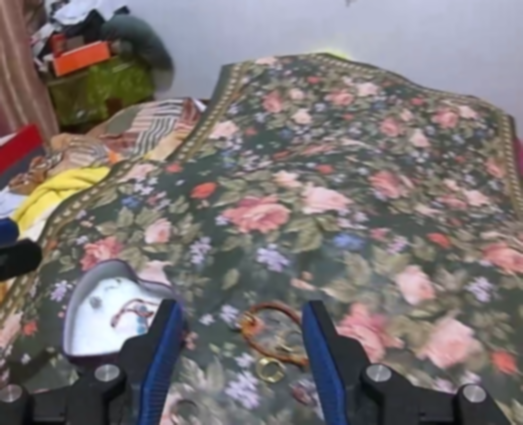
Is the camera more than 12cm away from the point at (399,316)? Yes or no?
yes
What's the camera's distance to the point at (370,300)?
26.0cm from the camera.
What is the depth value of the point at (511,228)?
It's 42.4cm away.
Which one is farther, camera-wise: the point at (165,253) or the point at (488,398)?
The point at (165,253).
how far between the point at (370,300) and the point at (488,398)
Just about 20.2cm.
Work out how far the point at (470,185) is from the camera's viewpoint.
The point at (470,185) sits about 56.2cm away.
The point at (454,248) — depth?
About 28.6cm from the camera.
